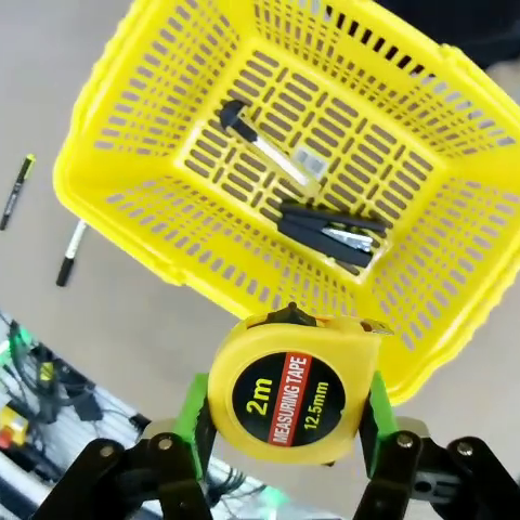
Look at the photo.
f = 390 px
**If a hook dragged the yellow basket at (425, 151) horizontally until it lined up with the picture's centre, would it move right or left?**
Left.

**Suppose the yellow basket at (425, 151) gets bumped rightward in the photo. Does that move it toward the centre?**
No.

